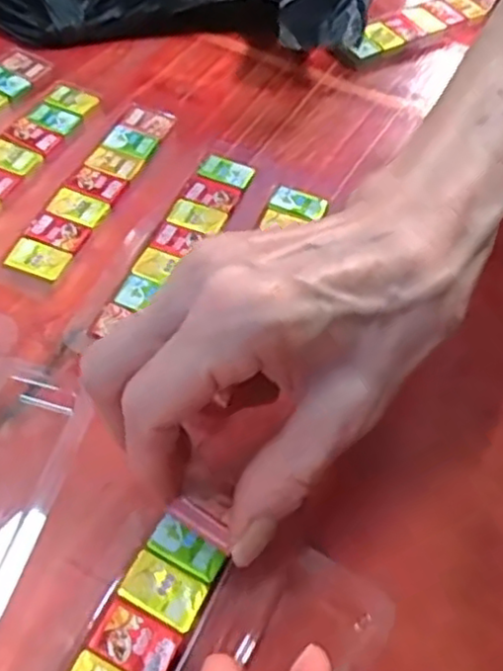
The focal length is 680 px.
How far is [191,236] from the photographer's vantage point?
303mm

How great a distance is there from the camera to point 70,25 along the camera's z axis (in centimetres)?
37.5

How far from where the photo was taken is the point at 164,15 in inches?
15.08

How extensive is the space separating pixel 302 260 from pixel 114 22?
0.265 meters

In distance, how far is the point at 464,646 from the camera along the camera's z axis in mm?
225

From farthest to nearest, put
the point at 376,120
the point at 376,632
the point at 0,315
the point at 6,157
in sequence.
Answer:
the point at 376,120
the point at 6,157
the point at 0,315
the point at 376,632

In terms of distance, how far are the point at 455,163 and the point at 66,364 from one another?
0.537ft

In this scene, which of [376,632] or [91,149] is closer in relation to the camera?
[376,632]

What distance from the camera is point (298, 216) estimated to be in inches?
12.44

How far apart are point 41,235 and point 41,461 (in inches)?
4.15

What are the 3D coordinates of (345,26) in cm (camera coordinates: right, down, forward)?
(4.9, -16.3, 35.7)

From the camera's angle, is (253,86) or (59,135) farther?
(253,86)

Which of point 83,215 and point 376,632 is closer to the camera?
point 376,632

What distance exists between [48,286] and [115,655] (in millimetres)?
149

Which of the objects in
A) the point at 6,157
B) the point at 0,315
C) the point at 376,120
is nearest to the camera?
the point at 0,315

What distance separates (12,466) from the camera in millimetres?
242

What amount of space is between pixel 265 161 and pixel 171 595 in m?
0.217

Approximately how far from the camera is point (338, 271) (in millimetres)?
192

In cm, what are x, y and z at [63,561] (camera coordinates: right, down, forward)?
(-6.3, 7.6, 22.9)

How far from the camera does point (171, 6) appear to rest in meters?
0.381

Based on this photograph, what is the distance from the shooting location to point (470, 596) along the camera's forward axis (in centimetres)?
23.3

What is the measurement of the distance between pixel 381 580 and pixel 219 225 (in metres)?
0.165

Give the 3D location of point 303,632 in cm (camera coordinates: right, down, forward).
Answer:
(1.7, 9.6, 22.3)
